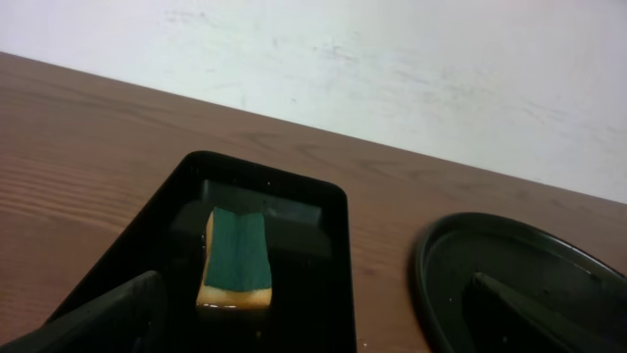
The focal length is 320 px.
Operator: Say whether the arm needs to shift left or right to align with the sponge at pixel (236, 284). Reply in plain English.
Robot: Easy: left.
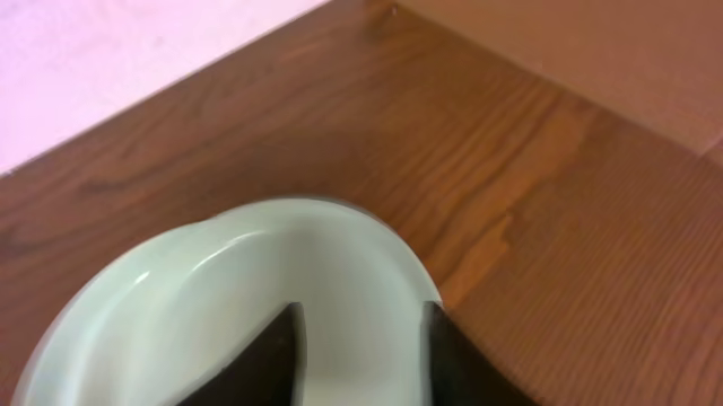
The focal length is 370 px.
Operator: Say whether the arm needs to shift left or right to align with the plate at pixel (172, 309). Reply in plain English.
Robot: Easy: left.
